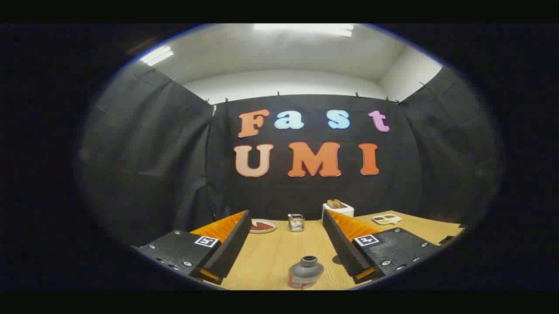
Q: Depth reading at the point at (x=352, y=117) (millimeters)? No need to be exact. Tell me briefly.
A: Roughly 915 mm.
Q: I want to know how far the point at (x=303, y=96) is from the camera. [millimeters] No need to be exact. Tell me briefly.
A: Depth: 1008 mm.
Q: Does the camera see the point at (x=221, y=156) from a shorter distance than the point at (x=333, y=189)?
A: No.
Q: Quick one: depth of the point at (x=250, y=171) (millimeters)? No need to be exact. Answer in a sentence.
A: It's 1012 mm away.
Q: How far is the point at (x=243, y=196) from where the picture was taken (millimeters)? No need to be exact. Tell me briefly.
A: Somewhere near 1002 mm.
Q: Estimate how far from the lens the point at (x=209, y=214) is. [millimeters] No need to be exact. Answer in a sentence.
A: The depth is 982 mm.
Q: Estimate how far the point at (x=209, y=214) lies from the point at (x=243, y=196) in the physical scene. [millimeters] No need to be exact. Tell me briefly.
A: Somewhere around 362 mm.
